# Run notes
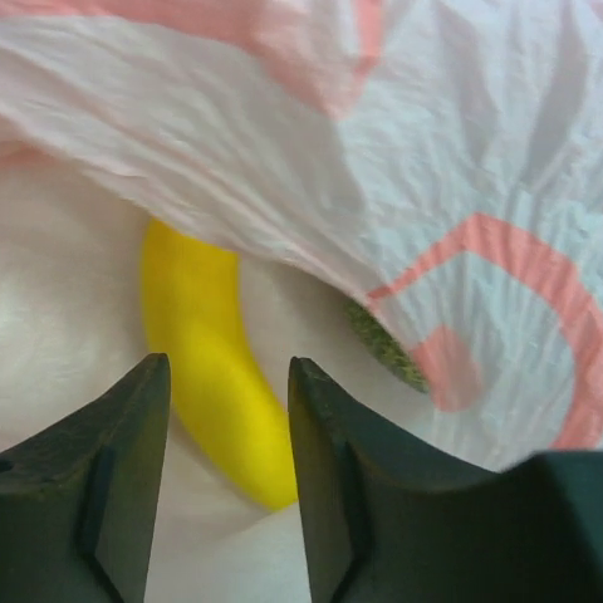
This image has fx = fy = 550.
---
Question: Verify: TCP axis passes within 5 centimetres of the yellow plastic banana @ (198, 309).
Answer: yes

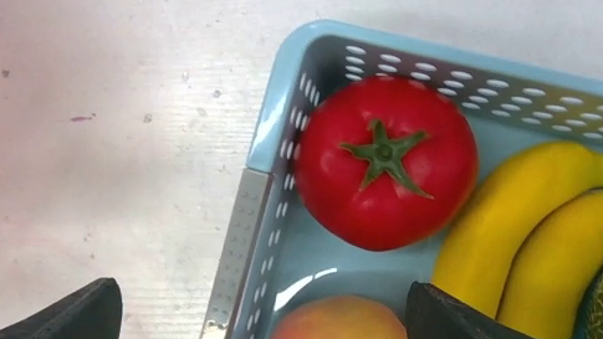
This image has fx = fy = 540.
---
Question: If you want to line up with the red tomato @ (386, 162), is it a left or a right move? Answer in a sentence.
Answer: The red tomato @ (386, 162) is positioned to the gripper's right.

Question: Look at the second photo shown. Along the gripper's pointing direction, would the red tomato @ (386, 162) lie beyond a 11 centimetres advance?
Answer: no

